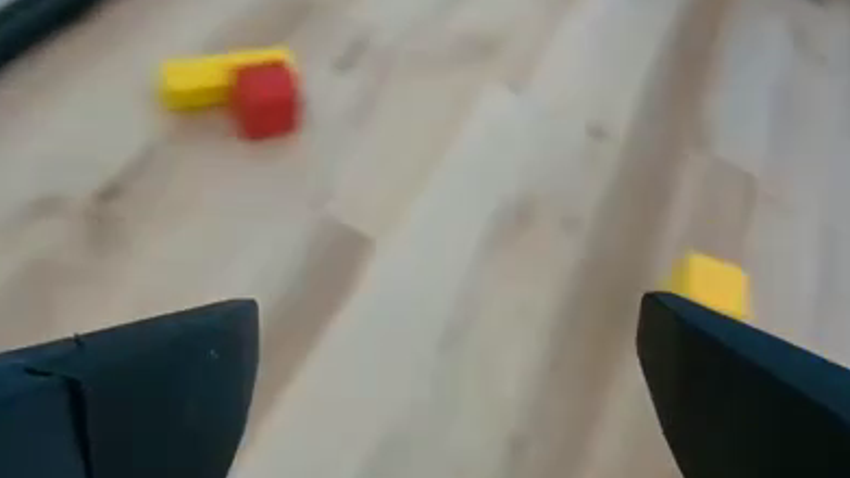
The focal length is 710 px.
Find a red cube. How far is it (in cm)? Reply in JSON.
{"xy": [268, 101], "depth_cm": 36.4}
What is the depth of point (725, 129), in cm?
45.9
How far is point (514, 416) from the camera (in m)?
0.311
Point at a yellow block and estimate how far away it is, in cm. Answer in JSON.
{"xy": [707, 281], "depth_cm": 34.0}
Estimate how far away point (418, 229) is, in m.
0.365
